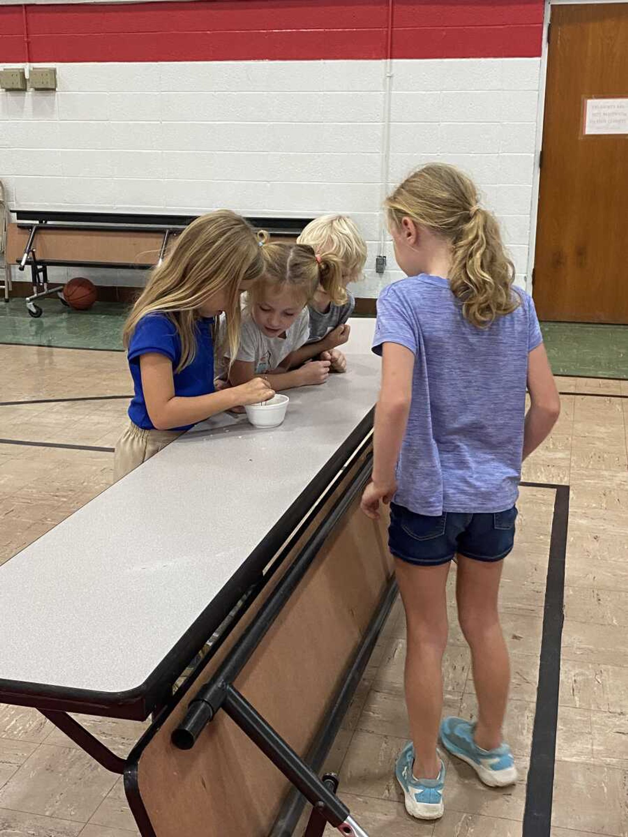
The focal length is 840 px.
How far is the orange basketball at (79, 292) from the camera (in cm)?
678.1
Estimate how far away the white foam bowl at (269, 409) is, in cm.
195.4
